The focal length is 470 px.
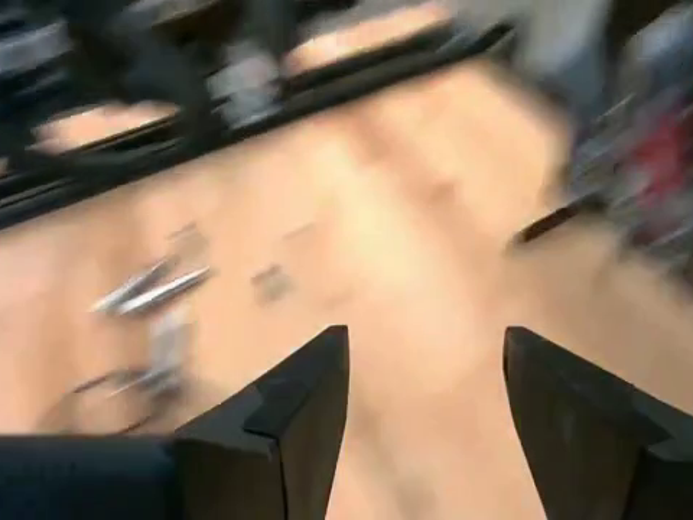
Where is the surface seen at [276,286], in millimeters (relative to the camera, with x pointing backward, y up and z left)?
(-431, -24, 63)

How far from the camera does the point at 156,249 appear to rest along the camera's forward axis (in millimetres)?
481

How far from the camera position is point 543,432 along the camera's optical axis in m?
0.08

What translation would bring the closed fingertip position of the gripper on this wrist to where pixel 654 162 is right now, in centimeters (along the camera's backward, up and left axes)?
(-16.1, 7.9, -16.9)

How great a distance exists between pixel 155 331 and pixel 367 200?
0.23 metres

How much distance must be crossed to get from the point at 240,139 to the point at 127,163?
0.13m

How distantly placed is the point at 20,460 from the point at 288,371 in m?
0.04

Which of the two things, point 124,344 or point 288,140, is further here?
point 288,140

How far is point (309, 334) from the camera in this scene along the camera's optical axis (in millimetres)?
394

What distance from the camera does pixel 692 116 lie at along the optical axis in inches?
9.75

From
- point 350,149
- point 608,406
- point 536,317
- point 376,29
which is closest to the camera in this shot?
point 608,406

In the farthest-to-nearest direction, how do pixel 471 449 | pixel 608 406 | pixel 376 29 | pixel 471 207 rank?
pixel 376 29, pixel 471 207, pixel 471 449, pixel 608 406

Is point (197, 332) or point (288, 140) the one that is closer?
point (197, 332)

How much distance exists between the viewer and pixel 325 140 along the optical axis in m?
0.55

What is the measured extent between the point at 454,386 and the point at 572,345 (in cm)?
10.0

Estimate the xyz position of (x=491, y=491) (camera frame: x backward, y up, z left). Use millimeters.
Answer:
(-299, -154, -96)

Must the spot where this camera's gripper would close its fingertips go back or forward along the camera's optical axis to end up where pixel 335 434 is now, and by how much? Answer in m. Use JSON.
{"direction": "back", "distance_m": 0.020}

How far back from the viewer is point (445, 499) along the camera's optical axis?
30.2 centimetres

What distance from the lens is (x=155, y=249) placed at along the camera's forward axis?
0.48 meters

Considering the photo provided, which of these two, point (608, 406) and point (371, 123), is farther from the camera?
point (371, 123)

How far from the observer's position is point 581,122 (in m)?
0.29

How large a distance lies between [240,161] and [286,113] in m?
0.08

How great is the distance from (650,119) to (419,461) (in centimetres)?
26.1

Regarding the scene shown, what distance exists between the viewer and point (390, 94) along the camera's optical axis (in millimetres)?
596

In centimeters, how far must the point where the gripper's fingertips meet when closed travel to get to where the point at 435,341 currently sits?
27.5

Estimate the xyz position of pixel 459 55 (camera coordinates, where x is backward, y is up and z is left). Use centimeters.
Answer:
(-61.4, 27.4, -15.3)

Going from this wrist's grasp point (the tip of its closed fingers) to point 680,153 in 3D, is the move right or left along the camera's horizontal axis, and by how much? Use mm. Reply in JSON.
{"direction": "right", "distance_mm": 179}
